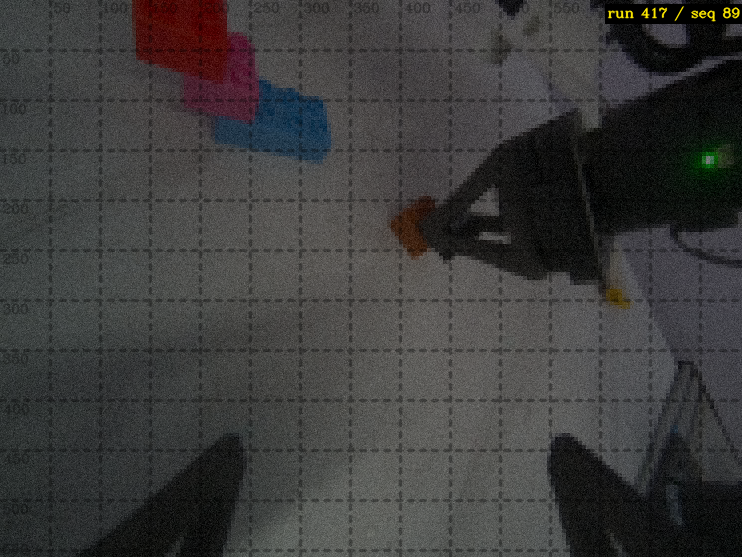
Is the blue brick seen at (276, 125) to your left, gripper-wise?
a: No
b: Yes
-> b
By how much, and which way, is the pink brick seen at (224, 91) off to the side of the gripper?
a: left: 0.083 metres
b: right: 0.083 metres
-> a
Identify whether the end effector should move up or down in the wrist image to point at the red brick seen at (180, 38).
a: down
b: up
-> b
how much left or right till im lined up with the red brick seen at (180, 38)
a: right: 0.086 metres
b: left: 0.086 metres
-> b
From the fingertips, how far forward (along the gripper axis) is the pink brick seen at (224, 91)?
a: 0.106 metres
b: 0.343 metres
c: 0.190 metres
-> a
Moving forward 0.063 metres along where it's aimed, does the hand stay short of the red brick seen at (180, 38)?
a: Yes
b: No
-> a
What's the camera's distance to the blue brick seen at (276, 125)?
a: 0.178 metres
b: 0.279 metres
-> a
